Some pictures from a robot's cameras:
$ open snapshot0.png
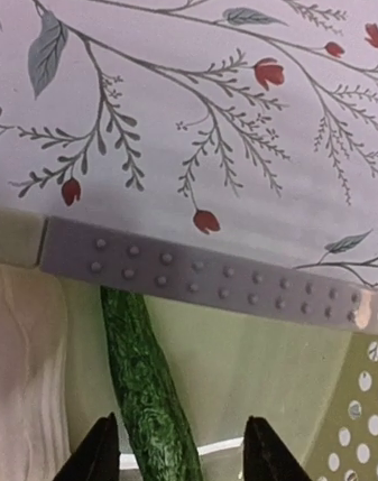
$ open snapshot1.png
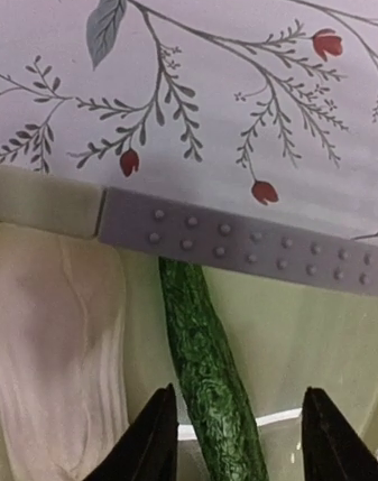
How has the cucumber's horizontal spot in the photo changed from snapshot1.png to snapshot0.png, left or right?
Left
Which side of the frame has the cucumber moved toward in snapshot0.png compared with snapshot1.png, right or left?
Left
